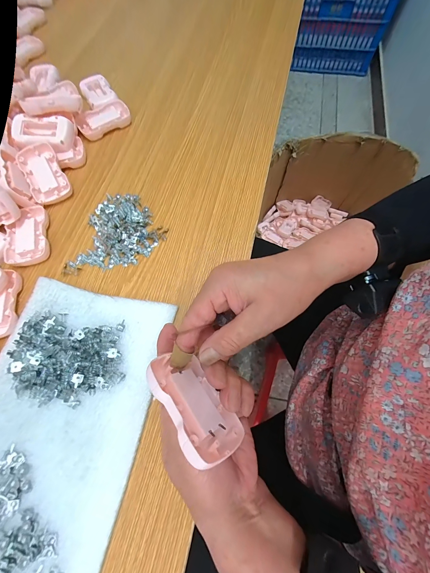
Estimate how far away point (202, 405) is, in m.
0.191
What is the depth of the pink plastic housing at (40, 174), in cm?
36.9
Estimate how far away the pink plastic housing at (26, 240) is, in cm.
34.2
